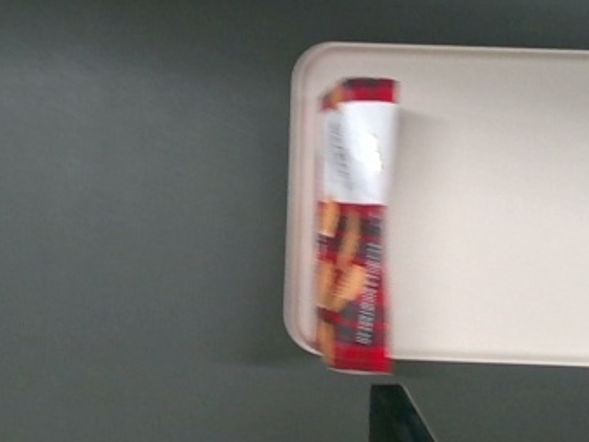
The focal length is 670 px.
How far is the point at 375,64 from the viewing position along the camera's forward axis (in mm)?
582

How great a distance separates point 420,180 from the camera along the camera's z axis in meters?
0.587

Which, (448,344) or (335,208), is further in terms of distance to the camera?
(448,344)

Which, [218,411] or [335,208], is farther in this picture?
[218,411]

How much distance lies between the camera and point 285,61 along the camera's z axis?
577 mm

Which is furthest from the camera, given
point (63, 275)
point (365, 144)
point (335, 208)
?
point (63, 275)

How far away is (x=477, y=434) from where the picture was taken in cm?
59.5

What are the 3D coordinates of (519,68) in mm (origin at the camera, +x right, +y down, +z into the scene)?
(191, -132, 590)

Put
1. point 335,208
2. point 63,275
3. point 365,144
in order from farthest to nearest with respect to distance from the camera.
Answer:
point 63,275
point 335,208
point 365,144

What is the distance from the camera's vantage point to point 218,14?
0.572m

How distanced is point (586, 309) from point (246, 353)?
28.9 cm

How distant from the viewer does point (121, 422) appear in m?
0.576

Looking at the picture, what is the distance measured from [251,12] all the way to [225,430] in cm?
36.1

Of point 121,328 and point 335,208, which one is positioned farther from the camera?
point 121,328

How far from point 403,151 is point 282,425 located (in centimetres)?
25.6

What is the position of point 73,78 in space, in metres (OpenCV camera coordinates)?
(-0.194, -0.125, 0.564)

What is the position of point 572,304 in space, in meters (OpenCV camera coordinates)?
(0.232, 0.069, 0.597)

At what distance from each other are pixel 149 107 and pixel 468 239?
296 mm

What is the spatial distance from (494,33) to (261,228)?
26.2cm

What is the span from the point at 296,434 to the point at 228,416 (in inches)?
2.32

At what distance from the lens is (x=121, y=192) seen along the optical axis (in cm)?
57.0

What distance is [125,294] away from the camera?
0.573m

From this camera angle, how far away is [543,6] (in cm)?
59.1
